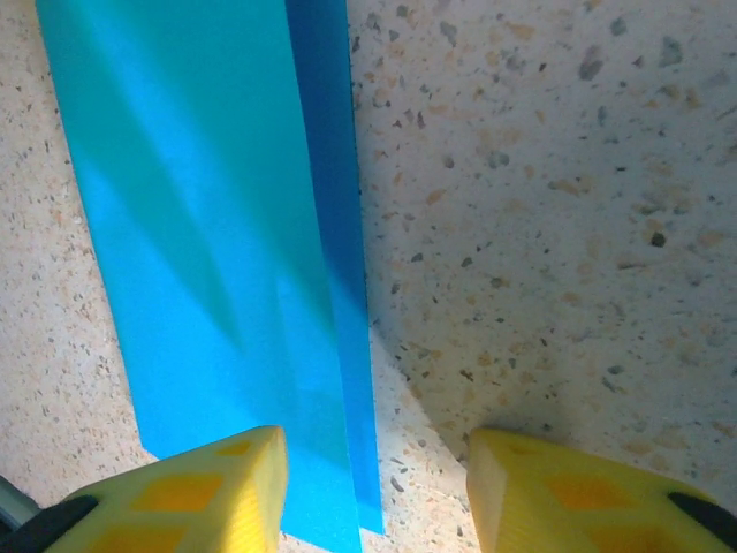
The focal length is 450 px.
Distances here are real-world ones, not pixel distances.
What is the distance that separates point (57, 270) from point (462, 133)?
165 millimetres

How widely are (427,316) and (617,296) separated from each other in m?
0.034

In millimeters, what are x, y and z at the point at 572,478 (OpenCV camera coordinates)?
(32, 31, 70)

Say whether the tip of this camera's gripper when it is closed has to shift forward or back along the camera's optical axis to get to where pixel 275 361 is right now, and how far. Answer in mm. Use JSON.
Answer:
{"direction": "forward", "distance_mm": 19}

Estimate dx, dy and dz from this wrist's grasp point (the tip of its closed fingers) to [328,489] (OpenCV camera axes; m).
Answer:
(-0.012, 0.018, 0.020)

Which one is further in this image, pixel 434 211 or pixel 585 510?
pixel 434 211

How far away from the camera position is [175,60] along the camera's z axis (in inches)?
4.12

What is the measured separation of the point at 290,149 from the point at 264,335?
0.046 metres

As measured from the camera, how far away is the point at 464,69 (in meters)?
0.075

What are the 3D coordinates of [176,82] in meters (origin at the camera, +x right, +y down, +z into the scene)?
(-0.046, -0.047, 0.106)

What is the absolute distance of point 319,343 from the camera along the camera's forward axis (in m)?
0.102

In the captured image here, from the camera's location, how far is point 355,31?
0.084 metres

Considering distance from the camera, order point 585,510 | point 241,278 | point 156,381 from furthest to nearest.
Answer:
1. point 156,381
2. point 241,278
3. point 585,510

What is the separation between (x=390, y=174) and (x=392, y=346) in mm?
36

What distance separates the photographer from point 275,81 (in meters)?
0.091

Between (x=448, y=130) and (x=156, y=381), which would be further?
(x=156, y=381)

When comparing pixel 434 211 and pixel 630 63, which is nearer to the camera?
pixel 630 63

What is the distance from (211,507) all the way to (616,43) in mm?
87

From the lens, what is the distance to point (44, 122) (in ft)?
0.490

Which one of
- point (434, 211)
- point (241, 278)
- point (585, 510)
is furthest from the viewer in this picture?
point (241, 278)

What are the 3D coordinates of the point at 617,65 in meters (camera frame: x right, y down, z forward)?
(0.036, -0.031, 0.064)

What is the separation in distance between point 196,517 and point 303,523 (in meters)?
0.072

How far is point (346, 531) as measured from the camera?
4.49 inches

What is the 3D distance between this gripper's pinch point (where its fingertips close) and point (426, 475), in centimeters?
1.6

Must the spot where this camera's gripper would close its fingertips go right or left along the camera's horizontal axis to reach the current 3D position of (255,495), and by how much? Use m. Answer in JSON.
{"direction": "left", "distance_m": 0.020}

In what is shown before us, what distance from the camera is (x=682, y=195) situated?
2.51 inches

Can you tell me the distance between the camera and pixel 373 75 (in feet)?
0.276
